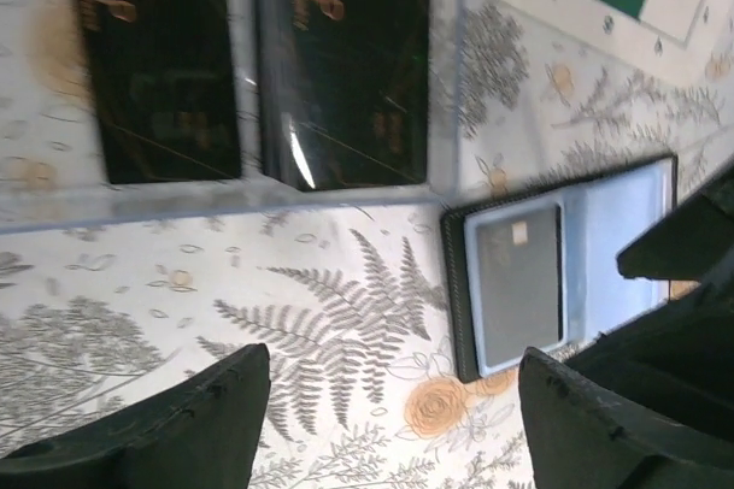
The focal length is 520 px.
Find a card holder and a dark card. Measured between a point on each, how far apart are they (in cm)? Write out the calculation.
Card holder: pixel (532, 242), depth ≈ 28.1 cm
Dark card: pixel (156, 37), depth ≈ 19.5 cm
Offset in the image plane ≈ 17.9 cm
Depth offset = 28.1 - 19.5 = 8.6 cm
Straight-line distance = √(offset in the image plane² + depth offset²) = √(17.9² + 8.6²) = 19.9 cm
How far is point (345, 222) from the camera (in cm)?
24.9
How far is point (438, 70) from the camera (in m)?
0.241
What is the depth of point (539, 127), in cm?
27.0
